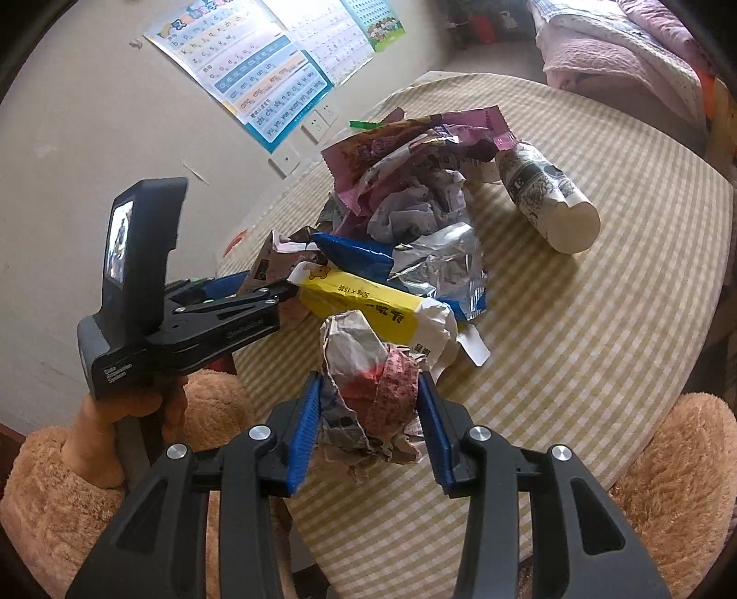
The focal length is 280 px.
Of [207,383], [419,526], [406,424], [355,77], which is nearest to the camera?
[406,424]

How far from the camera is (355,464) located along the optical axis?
0.12 m

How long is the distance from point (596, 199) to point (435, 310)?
0.18 meters

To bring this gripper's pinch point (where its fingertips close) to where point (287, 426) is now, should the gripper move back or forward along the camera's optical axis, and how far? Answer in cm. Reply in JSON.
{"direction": "back", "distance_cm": 4.6}

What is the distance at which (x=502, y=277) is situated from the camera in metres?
0.18

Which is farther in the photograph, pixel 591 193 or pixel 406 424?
pixel 591 193

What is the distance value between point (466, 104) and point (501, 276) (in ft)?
0.89

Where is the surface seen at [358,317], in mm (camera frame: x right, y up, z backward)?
(-5, -3, -130)

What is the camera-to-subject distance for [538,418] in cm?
13.5

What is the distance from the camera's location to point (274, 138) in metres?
0.69

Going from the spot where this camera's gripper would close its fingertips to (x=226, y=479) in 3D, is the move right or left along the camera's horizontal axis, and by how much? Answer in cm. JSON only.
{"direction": "left", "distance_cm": 3.6}

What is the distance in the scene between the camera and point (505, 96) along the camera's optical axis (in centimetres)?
25.9

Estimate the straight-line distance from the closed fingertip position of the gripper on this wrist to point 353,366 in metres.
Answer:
0.02

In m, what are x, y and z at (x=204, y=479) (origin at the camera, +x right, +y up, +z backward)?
(-0.046, -0.048, -0.059)

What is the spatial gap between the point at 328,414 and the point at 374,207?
0.13 m

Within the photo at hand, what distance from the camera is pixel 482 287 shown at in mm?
176

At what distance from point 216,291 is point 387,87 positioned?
1.26 meters

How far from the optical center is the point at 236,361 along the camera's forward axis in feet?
0.93

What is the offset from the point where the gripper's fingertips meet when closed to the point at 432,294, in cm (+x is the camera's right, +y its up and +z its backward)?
(3.7, 4.6, -3.8)

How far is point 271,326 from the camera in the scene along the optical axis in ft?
0.55

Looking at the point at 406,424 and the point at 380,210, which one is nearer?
the point at 406,424

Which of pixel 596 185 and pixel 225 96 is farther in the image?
pixel 225 96

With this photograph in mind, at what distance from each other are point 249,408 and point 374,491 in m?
0.14

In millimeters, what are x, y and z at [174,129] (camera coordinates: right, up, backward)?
(-469, 438, -455)

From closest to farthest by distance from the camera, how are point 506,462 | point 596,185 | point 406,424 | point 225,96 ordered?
point 506,462, point 406,424, point 596,185, point 225,96

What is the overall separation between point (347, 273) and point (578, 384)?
15.8 centimetres

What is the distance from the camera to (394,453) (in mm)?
118
